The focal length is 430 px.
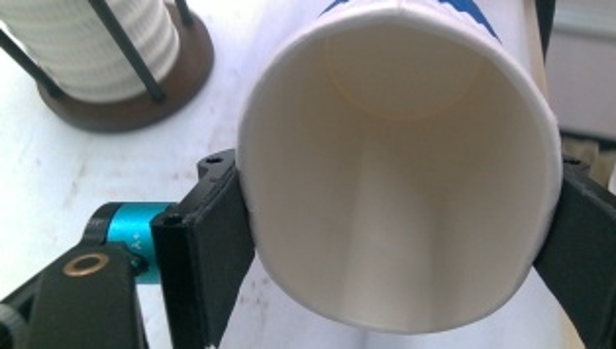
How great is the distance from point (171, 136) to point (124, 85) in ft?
0.12

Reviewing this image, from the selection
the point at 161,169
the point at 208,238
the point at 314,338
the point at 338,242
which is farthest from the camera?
the point at 161,169

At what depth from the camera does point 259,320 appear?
0.20 m

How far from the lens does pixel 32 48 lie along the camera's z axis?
0.23 meters

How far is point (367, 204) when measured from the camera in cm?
11.7

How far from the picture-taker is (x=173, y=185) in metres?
0.24

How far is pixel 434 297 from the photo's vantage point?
0.10 metres

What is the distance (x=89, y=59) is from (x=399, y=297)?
0.21 m

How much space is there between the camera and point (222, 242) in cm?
8.4

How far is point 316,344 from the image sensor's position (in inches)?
7.76

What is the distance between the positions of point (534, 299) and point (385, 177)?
0.418ft

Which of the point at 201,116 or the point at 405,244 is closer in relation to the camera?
the point at 405,244

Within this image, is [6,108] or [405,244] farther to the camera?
[6,108]

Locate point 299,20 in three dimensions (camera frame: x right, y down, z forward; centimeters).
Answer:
(-0.6, -10.9, 30.1)

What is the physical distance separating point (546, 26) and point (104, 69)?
0.29 metres

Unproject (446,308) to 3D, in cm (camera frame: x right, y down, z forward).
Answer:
(3.2, 3.1, 9.6)

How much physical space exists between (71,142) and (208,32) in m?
0.11

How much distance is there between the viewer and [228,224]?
8.6 cm

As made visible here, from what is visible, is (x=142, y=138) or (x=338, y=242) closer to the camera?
(x=338, y=242)

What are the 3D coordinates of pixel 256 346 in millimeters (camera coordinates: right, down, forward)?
(-23, 79, 200)

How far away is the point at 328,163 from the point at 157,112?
0.565 feet

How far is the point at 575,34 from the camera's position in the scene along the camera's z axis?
937 mm

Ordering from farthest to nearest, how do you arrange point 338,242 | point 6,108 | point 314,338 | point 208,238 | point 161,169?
point 6,108 > point 161,169 > point 314,338 > point 338,242 > point 208,238
